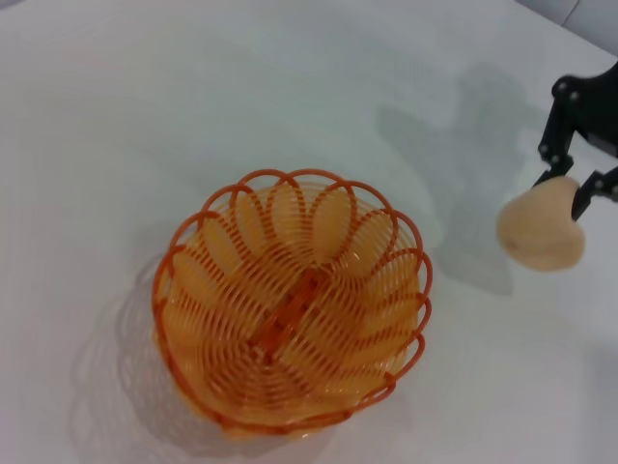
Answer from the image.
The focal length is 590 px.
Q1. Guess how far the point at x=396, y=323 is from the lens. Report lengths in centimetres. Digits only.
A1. 32.4

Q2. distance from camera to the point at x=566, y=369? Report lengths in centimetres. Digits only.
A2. 39.1

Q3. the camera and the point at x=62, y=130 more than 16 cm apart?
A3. yes

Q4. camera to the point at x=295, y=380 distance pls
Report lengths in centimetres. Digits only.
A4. 30.5

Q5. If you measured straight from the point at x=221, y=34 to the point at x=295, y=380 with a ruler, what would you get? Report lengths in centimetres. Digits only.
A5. 33.3

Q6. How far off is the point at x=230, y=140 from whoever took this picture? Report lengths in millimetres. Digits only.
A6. 430

